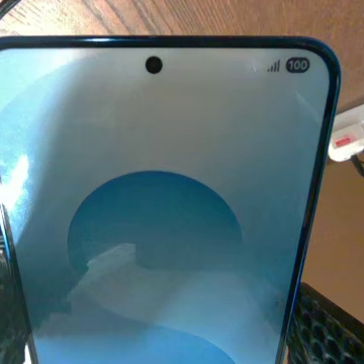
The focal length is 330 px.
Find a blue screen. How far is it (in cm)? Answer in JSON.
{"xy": [156, 203], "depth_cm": 7.9}
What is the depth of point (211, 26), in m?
0.22
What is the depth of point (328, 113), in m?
0.07
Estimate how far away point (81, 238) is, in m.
0.08
